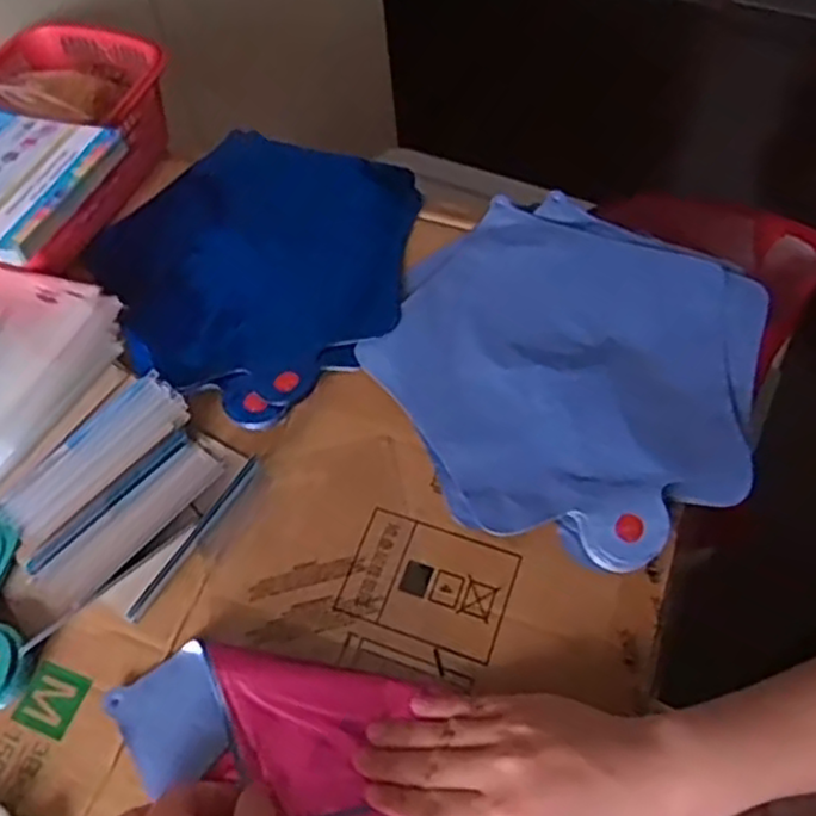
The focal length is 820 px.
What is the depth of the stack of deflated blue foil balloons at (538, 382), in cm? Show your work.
Edge pixels: (356, 359), (758, 359)
True size ≈ 25.5 cm
Apparent size = 758 − 356 = 402 px
Distance = focal length × true size ÷ apparent size = 820 × 25.5 ÷ 402 = 52.0 cm
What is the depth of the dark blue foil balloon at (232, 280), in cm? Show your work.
Edge pixels: (137, 372), (402, 168)
True size ≈ 23.5 cm
Apparent size = √((402 − 137)² + (372 − 168)²) = 334 px
Distance = focal length × true size ÷ apparent size = 820 × 23.5 ÷ 334 = 57.7 cm
